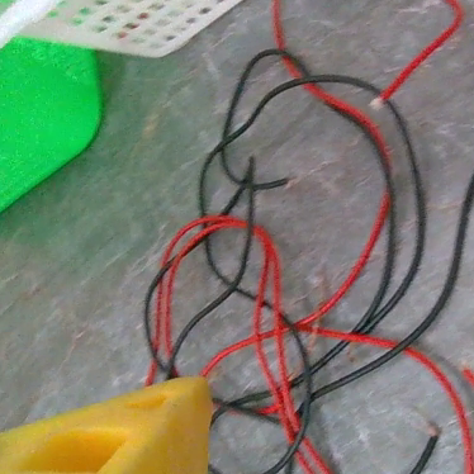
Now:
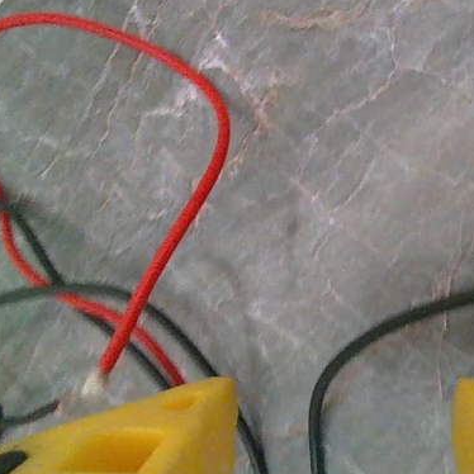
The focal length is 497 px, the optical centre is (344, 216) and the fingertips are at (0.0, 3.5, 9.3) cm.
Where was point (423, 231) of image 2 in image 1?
out of view
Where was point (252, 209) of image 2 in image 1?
[458, 69]
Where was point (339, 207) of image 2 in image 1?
out of view
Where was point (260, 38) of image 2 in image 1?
out of view
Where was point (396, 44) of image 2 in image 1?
out of view
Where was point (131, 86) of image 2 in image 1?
out of view
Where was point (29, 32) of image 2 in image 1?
out of view
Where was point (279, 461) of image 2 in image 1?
[434, 225]
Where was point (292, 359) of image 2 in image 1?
[461, 159]
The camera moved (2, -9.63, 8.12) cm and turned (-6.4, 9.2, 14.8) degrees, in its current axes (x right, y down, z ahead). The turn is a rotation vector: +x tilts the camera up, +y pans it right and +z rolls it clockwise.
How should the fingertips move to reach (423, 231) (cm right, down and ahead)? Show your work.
Match in image 1: out of view, so can't triangulate
Estimated depth ≈ 12.1 cm
Right of the camera = (x − centre x) × depth / focal length = (423 − 344) × 12.1 / 497 = 1.9 cm
Down from the camera = (y − centre y) × depth / focal length = (231 − 216) × 12.1 / 497 = 0.4 cm
From the fingertips = (right, down, depth) − fingertips = (1.9, 0.4, 12.1) − (0.0, 3.5, 9.3) = (1.9, -3.1, 2.8) cm
Between the fingers? no
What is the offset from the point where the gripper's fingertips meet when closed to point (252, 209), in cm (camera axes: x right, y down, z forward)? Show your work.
Match in image 1: (458, 69)
Lens distortion: small
Corrected for the turn = (458, 69) rotated by (6.4, -9.2, -14.8) degrees = (331, -5)
Shift in y = -5 − 209 = -214 px
Pixels from centre = -5 − 216 = -221 px
Depth = (focal length × move down − pixels from centre × move ahead) / shift = (497 × (-9.63) − (-221) × 8.12) / (-214) = (-4786.11 − (-1794.52)) / (-214) = -2991.59 / (-214) = 14.0 cm
Right of the camera = (x − centre x) × depth / focal length = (252 − 344) × 14.0 / 497 = -2.6 cm
Down from the camera = (y − centre y) × depth / focal length = (209 − 216) × 14.0 / 497 = -0.2 cm
From the fingertips = (right, down, depth) − fingertips = (-2.6, -0.2, 14.0) − (0.0, 3.5, 9.3) = (-2.6, -3.7, 4.7) cm
Between the fingers? no
